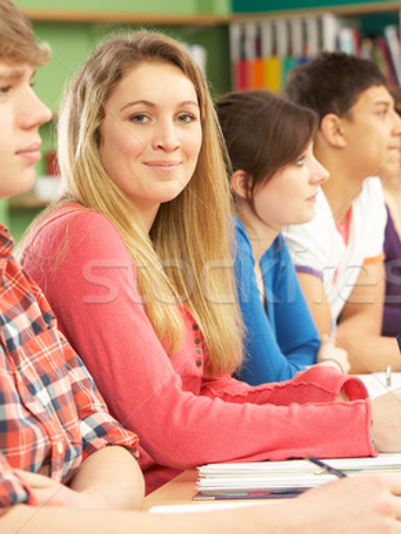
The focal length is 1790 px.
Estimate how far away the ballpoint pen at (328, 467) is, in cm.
228.0
